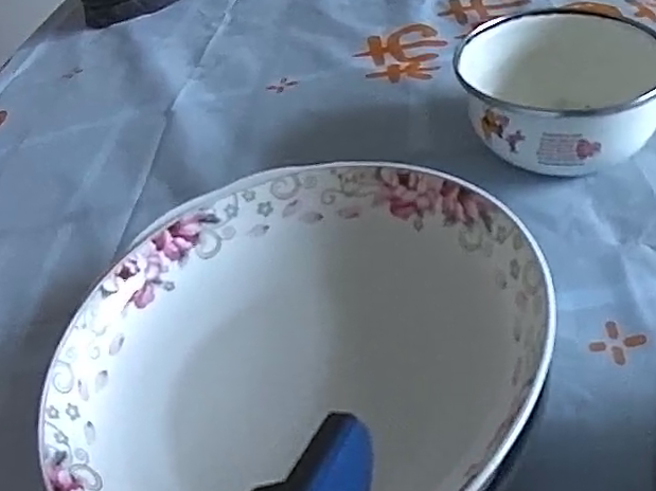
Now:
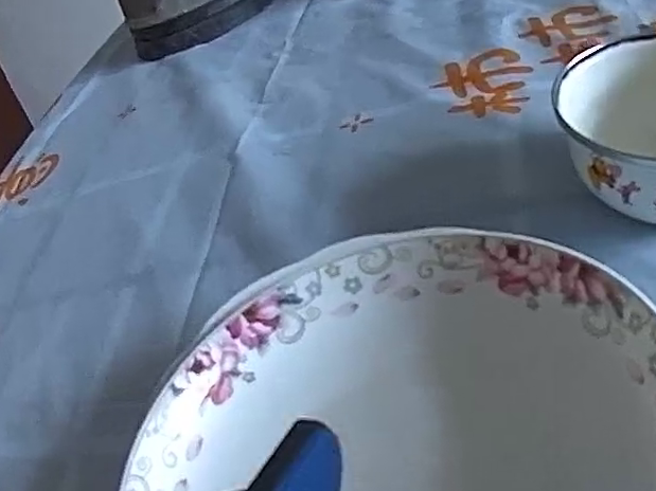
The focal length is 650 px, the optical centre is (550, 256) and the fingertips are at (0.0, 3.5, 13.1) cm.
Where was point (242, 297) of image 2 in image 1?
[167, 217]
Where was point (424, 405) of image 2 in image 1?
[320, 312]
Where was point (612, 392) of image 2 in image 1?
[477, 295]
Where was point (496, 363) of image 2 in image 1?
[384, 277]
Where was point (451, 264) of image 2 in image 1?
[351, 191]
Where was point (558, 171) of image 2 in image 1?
[459, 129]
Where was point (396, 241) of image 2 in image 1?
[305, 171]
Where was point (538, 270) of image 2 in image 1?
[424, 195]
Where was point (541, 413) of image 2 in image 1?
[420, 320]
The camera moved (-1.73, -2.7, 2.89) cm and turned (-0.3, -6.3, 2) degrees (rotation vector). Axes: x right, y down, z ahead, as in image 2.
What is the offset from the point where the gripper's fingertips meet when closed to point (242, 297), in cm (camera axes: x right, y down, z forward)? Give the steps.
Match in image 1: (167, 217)
Lens distortion: too large to triangulate
Depth by eye ~ 21.8 cm
Right of the camera ~ -11.3 cm
Down from the camera ~ 1.5 cm
From the fingertips = (right, down, depth) - fingertips = (-11.3, 1.5, 21.8) - (0.0, 3.5, 13.1) = (-11.3, -2.0, 8.7) cm
Between the fingers? no
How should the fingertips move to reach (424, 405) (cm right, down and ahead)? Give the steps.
Match in image 1: (320, 312)
Lens distortion: small
With the camera's turn undone = (320, 312) rotated by (0.3, 6.3, -2) degrees = (400, 313)
Disparity in y = 313 - 405 = -92 px
Pixels from centre = 313 - 256 = 57 px
Depth = (focal length * move down - pixels from centre * move ahead) / disparity = (650 * (-2.7) - 57 * 2.89) / (-92) = (-1755 - 164.73) / (-92) = -1919.73 / (-92) = 20.9 cm
Right of the camera ~ -4.2 cm
Down from the camera ~ 5.0 cm
From the fingertips = (right, down, depth) - fingertips = (-4.2, 5.0, 20.9) - (0.0, 3.5, 13.1) = (-4.2, 1.5, 7.8) cm
Between the fingers? no
